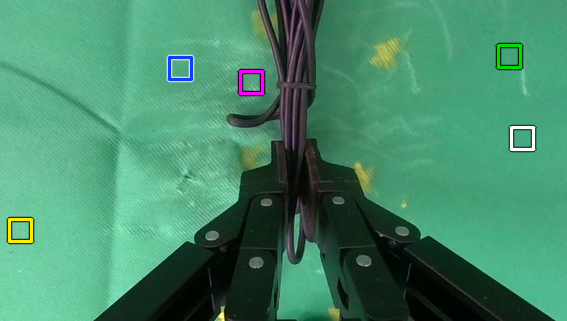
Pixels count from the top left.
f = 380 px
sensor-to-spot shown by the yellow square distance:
6.4in
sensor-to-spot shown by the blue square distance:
6.1in
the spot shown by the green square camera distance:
7.0in
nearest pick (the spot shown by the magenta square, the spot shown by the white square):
The spot shown by the magenta square
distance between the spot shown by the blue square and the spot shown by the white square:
6.6in
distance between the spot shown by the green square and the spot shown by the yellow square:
9.2in
